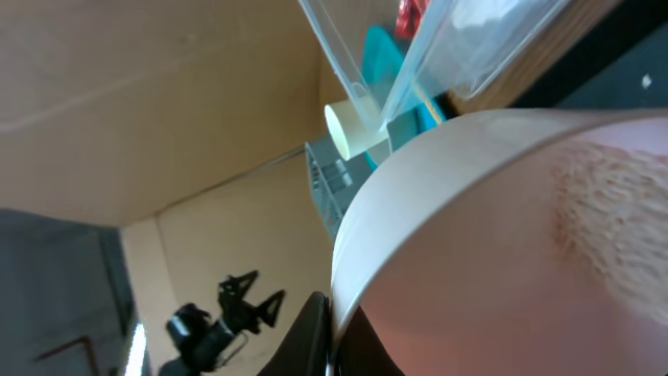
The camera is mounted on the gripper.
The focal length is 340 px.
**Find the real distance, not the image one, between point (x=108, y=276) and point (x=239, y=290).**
232.5 centimetres

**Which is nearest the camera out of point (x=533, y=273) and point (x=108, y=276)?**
point (x=533, y=273)

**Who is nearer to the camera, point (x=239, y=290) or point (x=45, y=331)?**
point (x=239, y=290)

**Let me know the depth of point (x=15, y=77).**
46.0 centimetres

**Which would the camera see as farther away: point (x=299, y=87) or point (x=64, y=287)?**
point (x=64, y=287)

